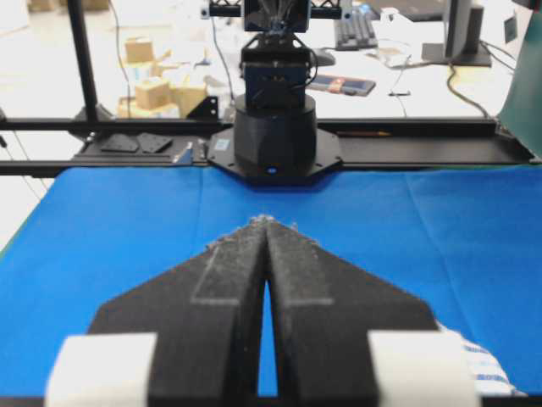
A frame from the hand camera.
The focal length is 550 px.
Operator: What's the 3D distance the towel at (x=483, y=369) to the point at (x=515, y=203)?
Robot: About 0.332 m
Operator: How far away does the point at (x=33, y=317) sit from the point where this was shot?
Robot: About 0.526 m
Operator: What depth does the camera see the point at (x=30, y=265) at?
Robot: About 0.596 m
Operator: How much distance separates the camera from the towel at (x=483, y=369)?
Robot: About 0.454 m
Operator: the point at (x=277, y=99) vs the point at (x=166, y=81), which is further away
Robot: The point at (x=166, y=81)
Operator: Nearer to camera: the point at (x=524, y=31), or the point at (x=515, y=203)?
Robot: The point at (x=515, y=203)
